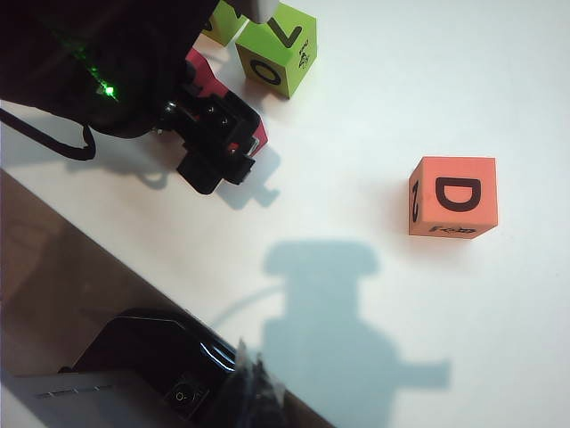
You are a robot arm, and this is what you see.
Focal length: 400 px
### What's the spatial distance between point x=498, y=164 and point x=9, y=100 in centimeters?
34.1

### Depth reading at point x=9, y=100 in centimeters?
17.3

### What's the length of the vector from point x=378, y=372 to point x=71, y=93 in centimeters?
27.5

### Which is the closer of the two, point x=378, y=372 or point x=103, y=93?
point x=103, y=93

### What depth would a depth sensor at the camera report for point x=480, y=105 in centimeters?
35.8

### How far from the camera would you say point x=71, y=93 is in centimeters?
18.4

### Can you estimate how far point x=103, y=93 is from point x=117, y=33 in centimeters?
2.8

